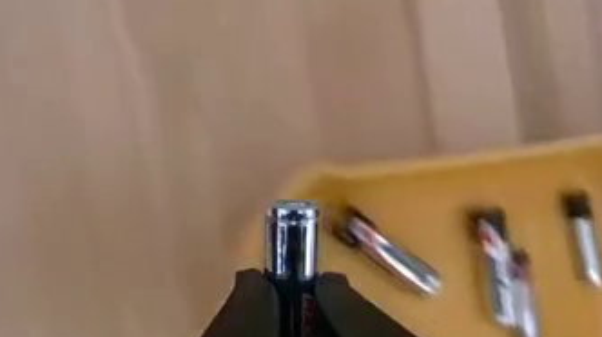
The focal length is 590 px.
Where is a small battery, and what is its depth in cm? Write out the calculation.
Location: (577, 203)
Endpoints: (573, 193), (596, 286)
Apparent size = √((596 − 573)² + (286 − 193)²) = 96 px
True size ≈ 4.5 cm
Depth = focal length × true size ÷ apparent size = 590 × 4.5 ÷ 96 = 27.7 cm
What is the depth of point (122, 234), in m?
0.222
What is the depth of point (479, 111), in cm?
25.9
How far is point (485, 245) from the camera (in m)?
0.255
